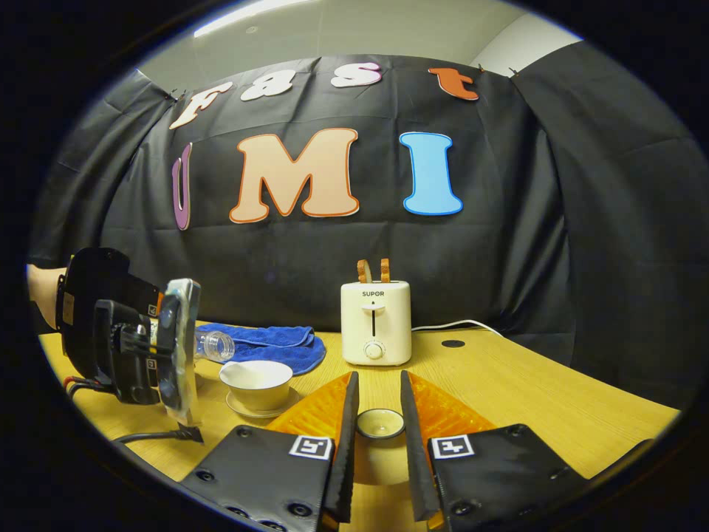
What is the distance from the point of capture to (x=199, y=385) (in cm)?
27.5

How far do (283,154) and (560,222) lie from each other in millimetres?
865

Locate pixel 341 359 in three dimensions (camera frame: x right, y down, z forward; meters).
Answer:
(-0.031, 0.221, 0.461)

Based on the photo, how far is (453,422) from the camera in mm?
70

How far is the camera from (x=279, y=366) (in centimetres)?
27.8

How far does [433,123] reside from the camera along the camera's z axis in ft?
2.02

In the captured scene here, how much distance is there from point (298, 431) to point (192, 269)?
79.6 centimetres

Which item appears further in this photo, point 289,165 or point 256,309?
point 256,309

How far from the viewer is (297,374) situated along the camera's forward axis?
0.37m

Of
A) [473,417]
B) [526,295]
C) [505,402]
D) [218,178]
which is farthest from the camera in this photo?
[218,178]

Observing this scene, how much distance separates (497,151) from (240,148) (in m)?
0.83

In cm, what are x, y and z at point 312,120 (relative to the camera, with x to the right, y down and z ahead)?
(-15.8, -54.9, 64.2)

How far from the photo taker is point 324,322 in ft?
2.23

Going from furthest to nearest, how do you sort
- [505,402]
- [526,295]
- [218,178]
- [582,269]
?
[218,178] > [526,295] > [582,269] > [505,402]

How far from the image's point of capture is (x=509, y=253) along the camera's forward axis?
0.57 metres

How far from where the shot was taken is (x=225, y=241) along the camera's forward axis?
0.65 m

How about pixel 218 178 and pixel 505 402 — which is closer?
pixel 505 402

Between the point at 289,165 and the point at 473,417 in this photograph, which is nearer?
the point at 473,417

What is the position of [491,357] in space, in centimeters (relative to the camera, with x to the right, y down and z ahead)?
(26.4, 20.6, 37.5)

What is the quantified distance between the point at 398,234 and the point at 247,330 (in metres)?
0.48

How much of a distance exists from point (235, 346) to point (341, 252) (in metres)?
0.38

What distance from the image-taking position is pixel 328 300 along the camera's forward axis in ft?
2.18

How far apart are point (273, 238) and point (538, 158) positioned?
0.90 metres
